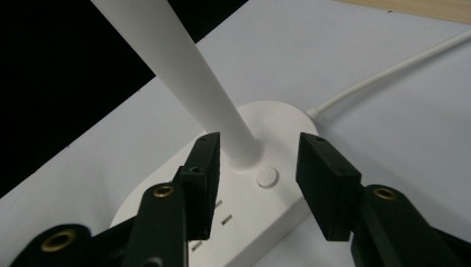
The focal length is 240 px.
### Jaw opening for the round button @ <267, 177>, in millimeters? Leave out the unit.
14

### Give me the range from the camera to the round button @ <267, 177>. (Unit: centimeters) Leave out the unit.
15.6

